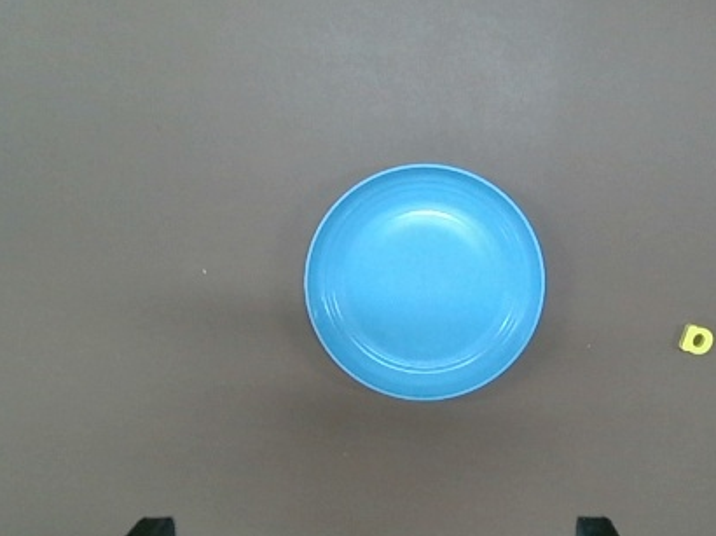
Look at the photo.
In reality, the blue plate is 7.8 inches wide.
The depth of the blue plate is 22.5 inches.
